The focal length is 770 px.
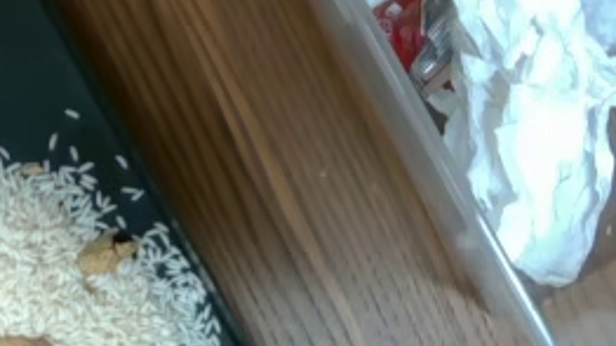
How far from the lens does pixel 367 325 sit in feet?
1.04

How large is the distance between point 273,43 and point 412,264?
0.11m

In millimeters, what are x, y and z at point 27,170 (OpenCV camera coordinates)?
(-111, -1, 301)

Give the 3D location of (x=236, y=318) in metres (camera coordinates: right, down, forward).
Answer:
(-0.029, 0.060, 0.308)

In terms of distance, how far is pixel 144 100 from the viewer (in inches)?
12.17

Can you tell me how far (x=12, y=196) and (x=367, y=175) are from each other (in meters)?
0.14

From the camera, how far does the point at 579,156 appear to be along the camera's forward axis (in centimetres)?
29.2

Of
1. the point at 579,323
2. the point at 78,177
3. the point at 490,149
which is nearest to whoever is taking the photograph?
the point at 490,149

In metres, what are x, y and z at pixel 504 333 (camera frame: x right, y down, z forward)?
(0.083, 0.068, 0.322)

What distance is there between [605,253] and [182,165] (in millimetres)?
183

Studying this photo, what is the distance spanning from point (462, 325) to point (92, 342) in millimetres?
152

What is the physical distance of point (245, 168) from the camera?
31.3 cm

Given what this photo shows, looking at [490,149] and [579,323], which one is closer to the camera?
[490,149]

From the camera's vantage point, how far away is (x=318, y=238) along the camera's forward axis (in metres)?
0.32

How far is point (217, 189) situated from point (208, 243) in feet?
0.07

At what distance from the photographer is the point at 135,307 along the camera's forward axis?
0.990ft

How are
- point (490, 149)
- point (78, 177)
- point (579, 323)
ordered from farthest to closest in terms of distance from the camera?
1. point (579, 323)
2. point (78, 177)
3. point (490, 149)

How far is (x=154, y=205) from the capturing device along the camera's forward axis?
0.31 meters

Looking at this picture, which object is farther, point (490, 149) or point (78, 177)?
point (78, 177)

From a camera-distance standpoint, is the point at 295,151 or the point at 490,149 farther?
the point at 295,151

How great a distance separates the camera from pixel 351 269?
0.32m

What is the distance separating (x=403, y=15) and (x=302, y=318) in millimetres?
128

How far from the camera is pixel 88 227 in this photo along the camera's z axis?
0.988ft
